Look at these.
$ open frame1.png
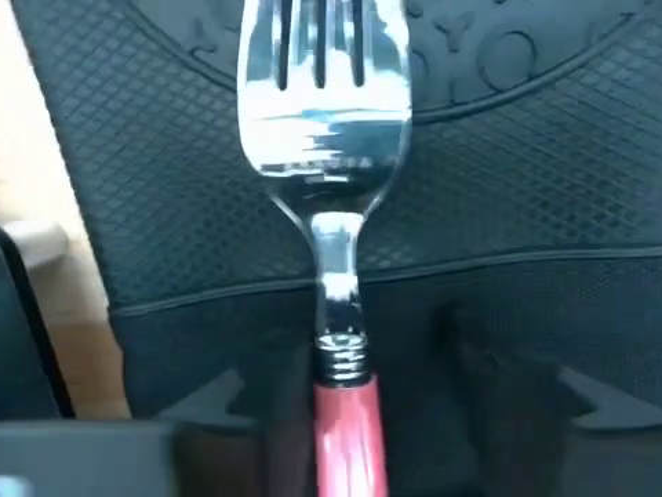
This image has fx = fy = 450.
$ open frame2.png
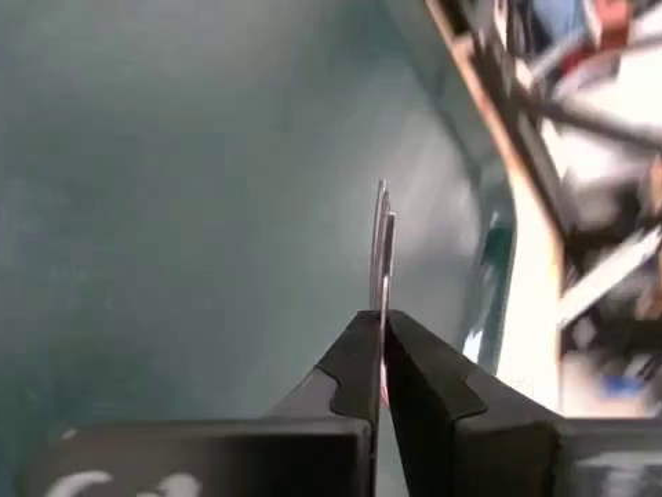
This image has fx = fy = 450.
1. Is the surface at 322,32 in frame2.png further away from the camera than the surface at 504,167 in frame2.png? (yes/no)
no
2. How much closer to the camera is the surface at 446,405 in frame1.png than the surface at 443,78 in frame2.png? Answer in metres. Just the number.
0.256
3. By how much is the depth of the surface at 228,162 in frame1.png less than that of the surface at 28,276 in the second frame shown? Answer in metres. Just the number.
0.034
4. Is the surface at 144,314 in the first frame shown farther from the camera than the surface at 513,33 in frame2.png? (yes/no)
no
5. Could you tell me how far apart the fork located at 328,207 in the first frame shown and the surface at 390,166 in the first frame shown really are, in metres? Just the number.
0.014
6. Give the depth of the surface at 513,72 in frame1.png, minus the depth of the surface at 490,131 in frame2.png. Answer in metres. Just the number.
-0.306
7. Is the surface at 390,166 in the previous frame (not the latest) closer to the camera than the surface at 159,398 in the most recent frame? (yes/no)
yes
